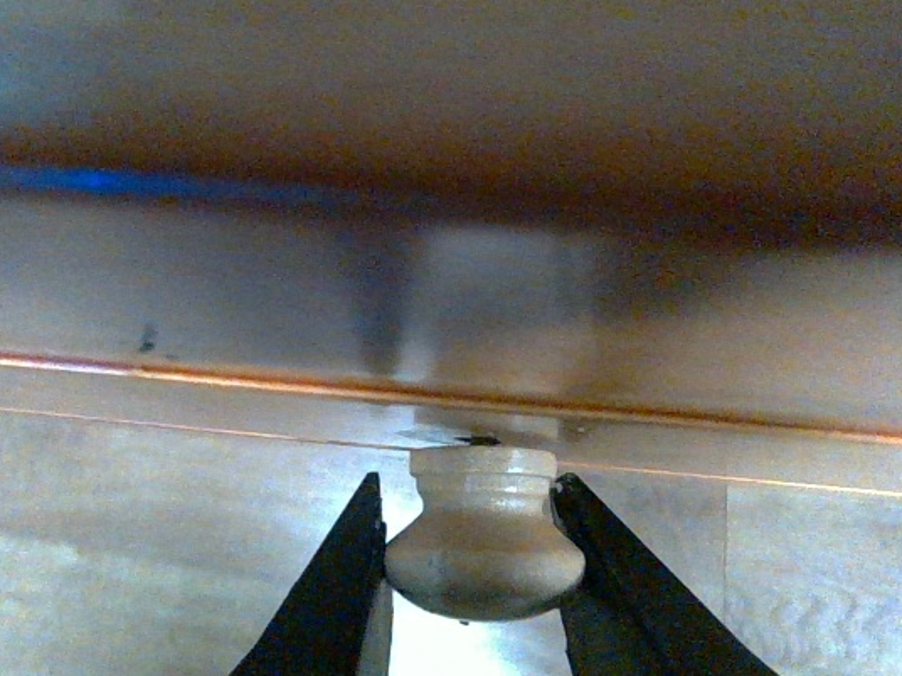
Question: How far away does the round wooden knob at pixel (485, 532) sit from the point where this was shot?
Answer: 0.080 metres

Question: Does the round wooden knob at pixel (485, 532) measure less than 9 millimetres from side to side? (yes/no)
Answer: no

